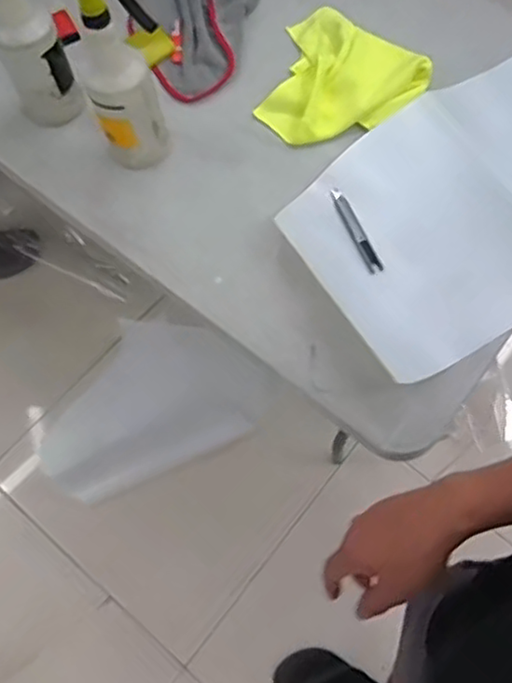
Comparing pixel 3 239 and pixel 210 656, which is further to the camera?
pixel 3 239

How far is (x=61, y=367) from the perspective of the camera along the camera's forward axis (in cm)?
165.0

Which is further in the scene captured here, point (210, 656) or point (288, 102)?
point (210, 656)

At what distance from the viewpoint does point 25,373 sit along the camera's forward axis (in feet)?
5.352

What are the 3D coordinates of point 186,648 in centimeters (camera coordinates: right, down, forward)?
(-13.3, 61.7, 142.6)

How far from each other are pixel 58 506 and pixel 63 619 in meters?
0.227

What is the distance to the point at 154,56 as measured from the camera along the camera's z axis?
1037mm

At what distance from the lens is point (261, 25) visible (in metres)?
1.057

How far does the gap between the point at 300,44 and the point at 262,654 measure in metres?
1.160

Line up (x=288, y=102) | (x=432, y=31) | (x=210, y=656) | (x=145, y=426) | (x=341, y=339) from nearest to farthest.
(x=341, y=339)
(x=288, y=102)
(x=432, y=31)
(x=210, y=656)
(x=145, y=426)

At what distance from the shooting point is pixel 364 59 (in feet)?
3.234

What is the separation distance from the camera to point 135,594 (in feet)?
4.812

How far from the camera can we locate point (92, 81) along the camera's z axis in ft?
2.728

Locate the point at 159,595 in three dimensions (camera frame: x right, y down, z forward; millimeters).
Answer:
(-190, 519, 1450)

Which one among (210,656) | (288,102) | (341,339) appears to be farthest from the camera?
(210,656)

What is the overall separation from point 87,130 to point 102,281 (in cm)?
74.3

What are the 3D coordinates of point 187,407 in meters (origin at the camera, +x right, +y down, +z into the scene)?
(-0.151, 0.147, 1.588)

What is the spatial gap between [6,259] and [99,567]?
0.749 metres

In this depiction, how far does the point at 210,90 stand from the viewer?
1.015 meters

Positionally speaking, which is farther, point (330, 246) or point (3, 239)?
point (3, 239)

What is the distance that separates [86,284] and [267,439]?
0.596m

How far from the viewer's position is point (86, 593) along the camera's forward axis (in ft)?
4.916

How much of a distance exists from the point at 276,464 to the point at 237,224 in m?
0.706
